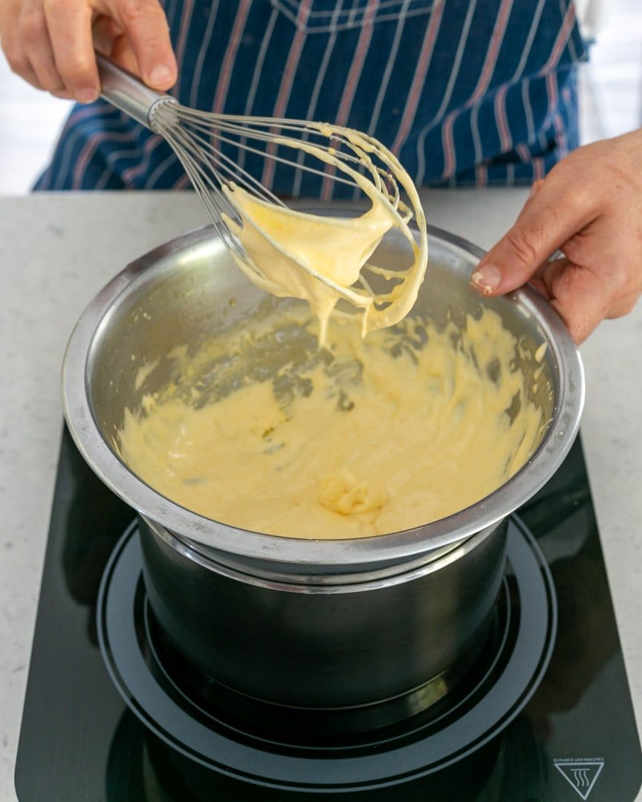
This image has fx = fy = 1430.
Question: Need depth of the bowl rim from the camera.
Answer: ~23.2 inches.

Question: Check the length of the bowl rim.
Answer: ~8.5 inches.

